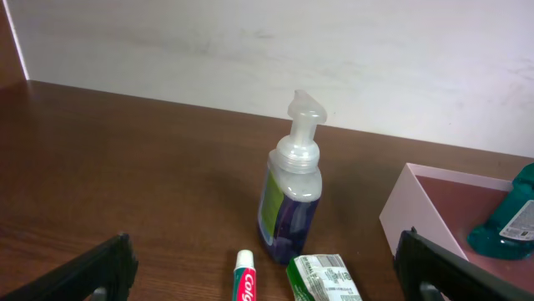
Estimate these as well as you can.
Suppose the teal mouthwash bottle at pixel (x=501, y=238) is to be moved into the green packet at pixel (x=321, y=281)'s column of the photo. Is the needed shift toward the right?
no
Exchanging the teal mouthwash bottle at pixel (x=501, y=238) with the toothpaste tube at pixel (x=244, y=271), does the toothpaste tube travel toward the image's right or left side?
right
